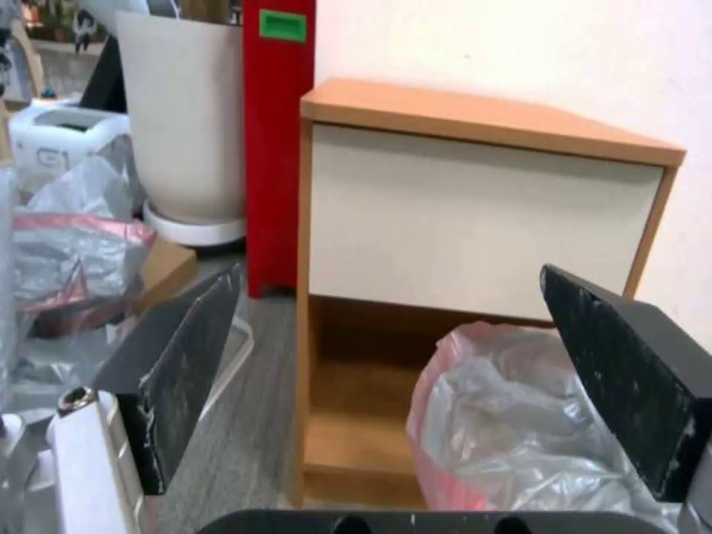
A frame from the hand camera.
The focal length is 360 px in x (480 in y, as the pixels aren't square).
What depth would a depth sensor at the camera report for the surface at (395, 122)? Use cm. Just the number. 34.7
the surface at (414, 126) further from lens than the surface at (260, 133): no
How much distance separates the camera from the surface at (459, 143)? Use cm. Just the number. 36.3
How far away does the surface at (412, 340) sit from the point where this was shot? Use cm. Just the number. 76.1
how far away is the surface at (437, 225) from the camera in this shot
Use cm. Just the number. 39.3
